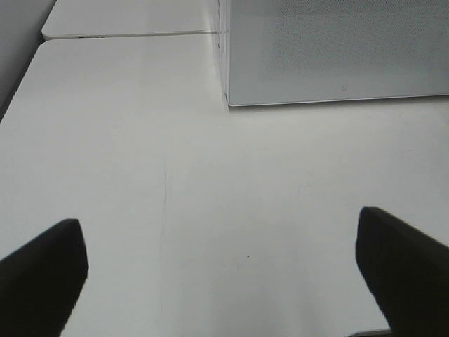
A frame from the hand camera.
Prompt: What's the sideways correction so the jaws line up with the microwave oven at 337,49? A rough figure will do.
Response: right by 16 cm

Prompt: Tool tip moves 90 cm along its heading. Still short of the microwave oven at 337,49 afterwards? True or false?
Response: false

Prompt: What vertical offset, in the gripper frame, lies between the microwave oven at 337,49 and the gripper's approach axis? A rough figure will do.
Response: up by 4 cm

